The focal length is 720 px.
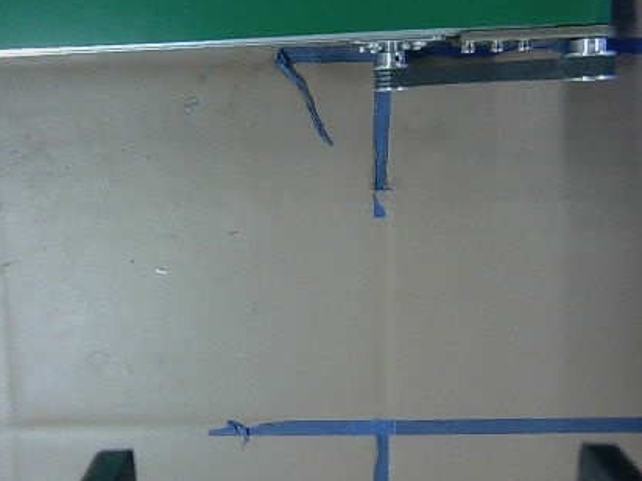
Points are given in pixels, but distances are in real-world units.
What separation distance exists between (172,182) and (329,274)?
11.5 cm

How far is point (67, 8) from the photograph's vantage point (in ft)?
1.20

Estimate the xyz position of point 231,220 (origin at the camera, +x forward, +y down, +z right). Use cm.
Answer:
(45.7, -1.3, -5.7)

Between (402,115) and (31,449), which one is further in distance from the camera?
(31,449)

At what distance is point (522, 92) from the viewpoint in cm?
44.3

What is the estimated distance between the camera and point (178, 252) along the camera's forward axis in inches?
18.13

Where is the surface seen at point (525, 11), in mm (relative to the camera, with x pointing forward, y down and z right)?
(365, -116, 104)

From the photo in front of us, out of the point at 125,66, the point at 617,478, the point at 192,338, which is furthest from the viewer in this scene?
the point at 192,338

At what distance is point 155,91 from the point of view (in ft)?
1.46

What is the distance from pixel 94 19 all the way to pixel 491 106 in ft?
0.78

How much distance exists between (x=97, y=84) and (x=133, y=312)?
14.6 centimetres

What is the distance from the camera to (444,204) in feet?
1.49

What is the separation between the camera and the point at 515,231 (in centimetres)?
45.8

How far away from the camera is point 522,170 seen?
1.482ft

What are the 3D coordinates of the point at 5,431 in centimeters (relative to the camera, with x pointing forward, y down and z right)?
(48.0, 12.7, -20.9)

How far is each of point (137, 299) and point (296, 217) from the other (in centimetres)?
11.6

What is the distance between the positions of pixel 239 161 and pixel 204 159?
22 millimetres

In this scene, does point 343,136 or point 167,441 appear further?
point 167,441

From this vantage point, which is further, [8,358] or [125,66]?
[8,358]

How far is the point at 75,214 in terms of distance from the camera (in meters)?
0.46

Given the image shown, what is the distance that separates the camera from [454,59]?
0.39 m

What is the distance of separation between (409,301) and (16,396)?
0.26m

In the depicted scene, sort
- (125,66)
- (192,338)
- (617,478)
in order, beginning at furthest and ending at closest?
(192,338), (125,66), (617,478)
